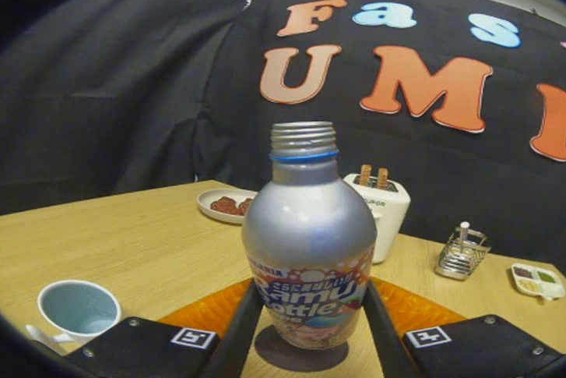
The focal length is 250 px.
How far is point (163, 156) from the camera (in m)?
0.78
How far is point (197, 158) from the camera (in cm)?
90.9
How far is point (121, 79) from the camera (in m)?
0.56
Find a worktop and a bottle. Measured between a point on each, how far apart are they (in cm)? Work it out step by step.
Worktop: at (135, 239), depth: about 34.8 cm
Bottle: at (308, 245), depth: about 9.7 cm
Difference across the image: about 29.0 cm
Depth difference = 34.8 - 9.7 = 25.1 cm
Distance = sqrt(difference across the image^2 + depth difference^2) = sqrt(29.0^2 + 25.1^2) = 38.4 cm
